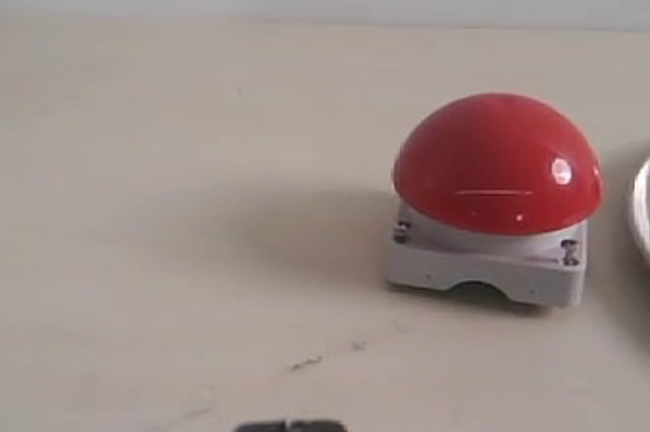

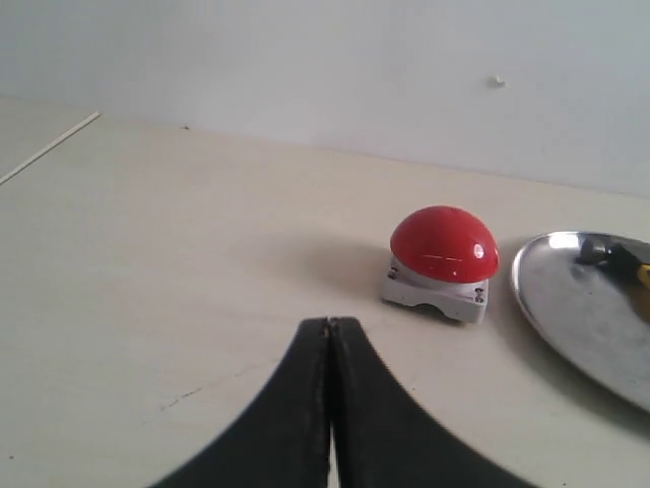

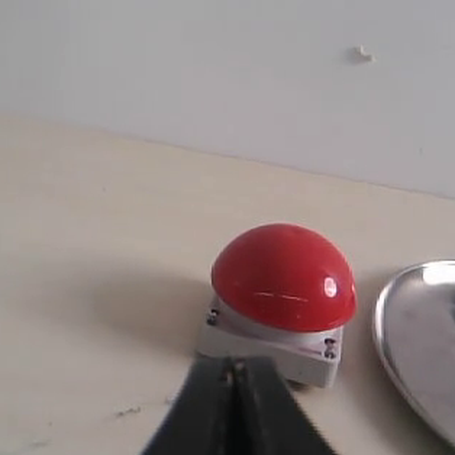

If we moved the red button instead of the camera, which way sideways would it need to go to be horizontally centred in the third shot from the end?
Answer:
Left.
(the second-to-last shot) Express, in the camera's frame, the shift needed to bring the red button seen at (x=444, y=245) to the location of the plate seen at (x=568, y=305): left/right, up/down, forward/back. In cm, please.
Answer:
12.6 cm right; 5.5 cm down; 8.2 cm forward.
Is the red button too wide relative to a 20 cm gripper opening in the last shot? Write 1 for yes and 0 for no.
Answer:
0
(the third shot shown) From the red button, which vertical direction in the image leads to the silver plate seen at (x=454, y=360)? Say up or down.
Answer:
Down.
